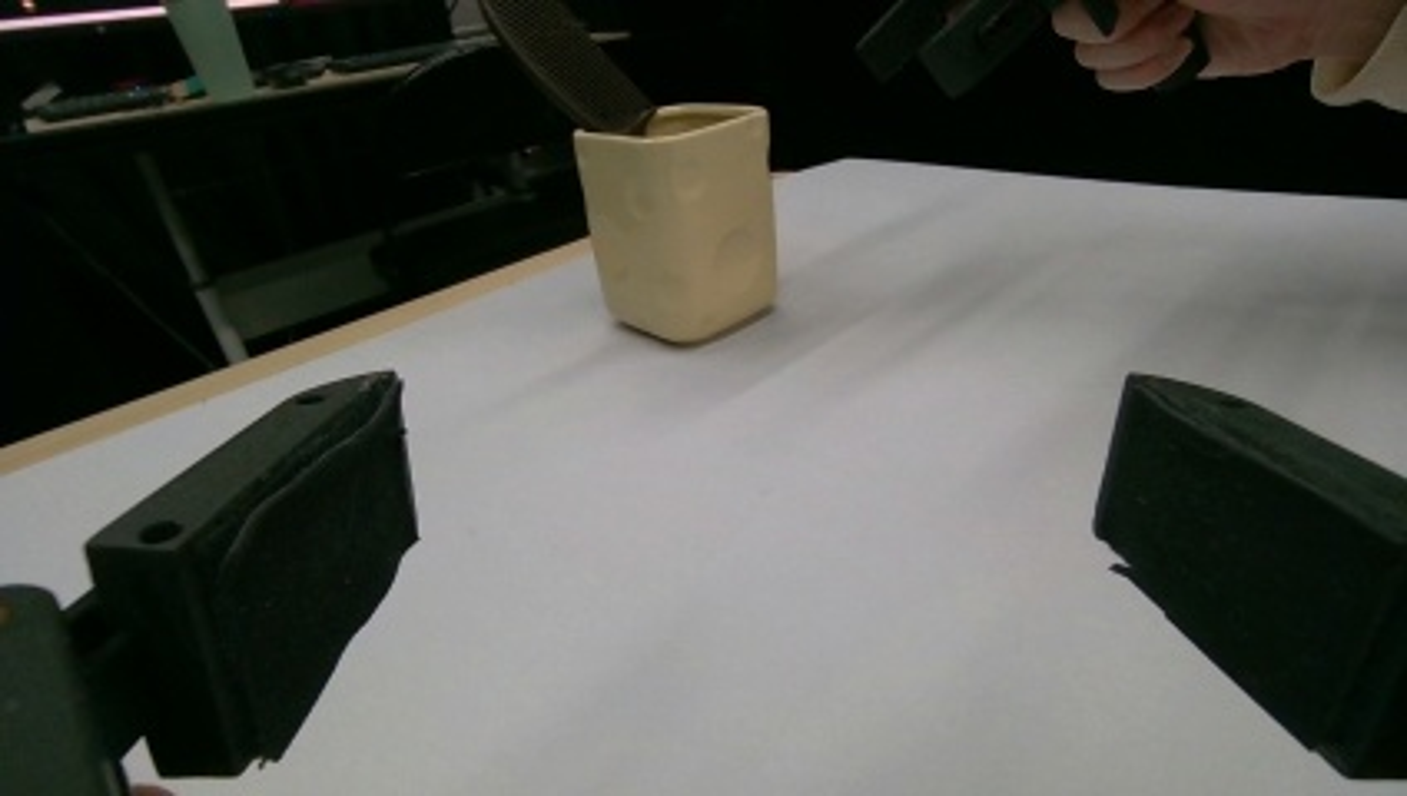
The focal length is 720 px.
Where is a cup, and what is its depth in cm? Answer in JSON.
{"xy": [675, 180], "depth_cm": 34.3}
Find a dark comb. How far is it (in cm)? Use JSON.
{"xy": [549, 41], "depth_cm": 36.0}
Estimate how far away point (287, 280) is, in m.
1.548
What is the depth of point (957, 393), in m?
0.326
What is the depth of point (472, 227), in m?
1.462
